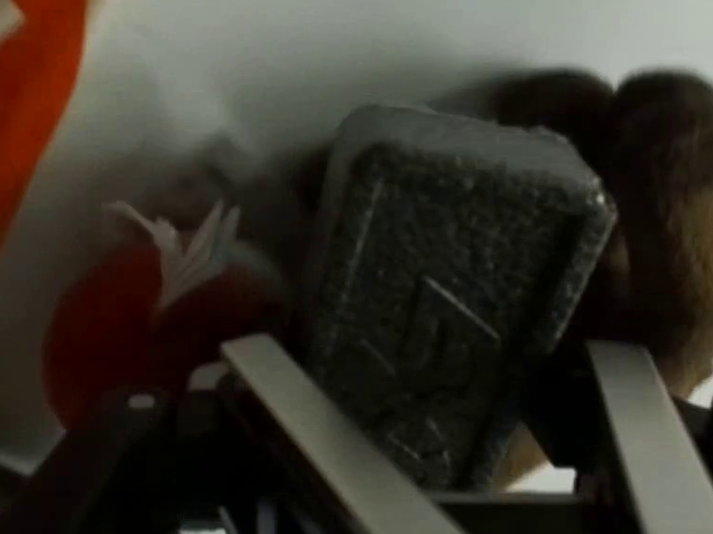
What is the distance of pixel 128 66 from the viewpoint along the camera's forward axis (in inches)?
6.72

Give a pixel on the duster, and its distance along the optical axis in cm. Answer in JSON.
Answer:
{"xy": [446, 251], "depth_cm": 12.8}

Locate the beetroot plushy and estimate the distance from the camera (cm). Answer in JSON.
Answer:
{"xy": [106, 328], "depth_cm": 16.8}

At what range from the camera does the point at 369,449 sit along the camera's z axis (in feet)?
0.32

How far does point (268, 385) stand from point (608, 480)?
0.179 ft

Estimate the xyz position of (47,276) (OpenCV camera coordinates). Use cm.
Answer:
(-9.8, 0.3, 21.0)

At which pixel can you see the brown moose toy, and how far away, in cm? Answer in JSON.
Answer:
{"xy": [679, 224], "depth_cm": 14.5}

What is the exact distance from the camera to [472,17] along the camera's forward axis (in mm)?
179

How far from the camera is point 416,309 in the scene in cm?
13.3

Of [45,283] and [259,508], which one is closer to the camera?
[259,508]

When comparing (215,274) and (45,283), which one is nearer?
(215,274)

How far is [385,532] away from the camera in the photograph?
79 millimetres

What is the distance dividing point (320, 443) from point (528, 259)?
56 millimetres

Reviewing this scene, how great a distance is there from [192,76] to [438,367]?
98 millimetres

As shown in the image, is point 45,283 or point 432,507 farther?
point 45,283

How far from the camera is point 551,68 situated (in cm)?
19.3

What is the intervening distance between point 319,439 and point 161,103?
116 mm

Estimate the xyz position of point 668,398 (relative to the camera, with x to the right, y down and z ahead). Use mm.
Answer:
(53, 23, 128)

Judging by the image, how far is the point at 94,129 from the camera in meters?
0.18

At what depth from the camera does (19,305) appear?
8.50 inches
